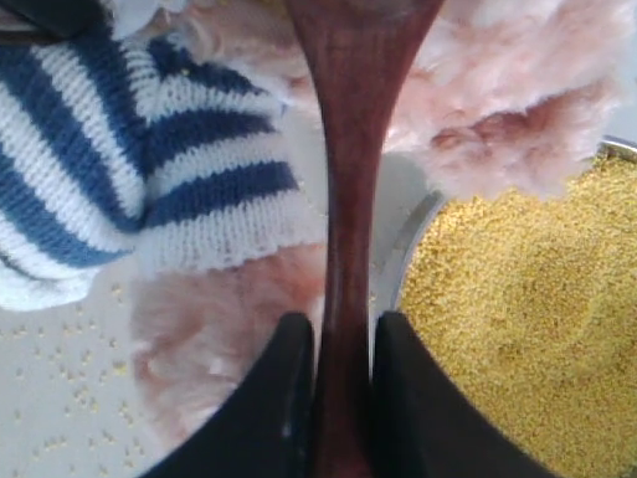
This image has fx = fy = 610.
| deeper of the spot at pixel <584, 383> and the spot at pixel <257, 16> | The spot at pixel <584, 383> |
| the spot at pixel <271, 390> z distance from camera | 3.5 inches |
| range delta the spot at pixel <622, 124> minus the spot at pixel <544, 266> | 1.8 inches |
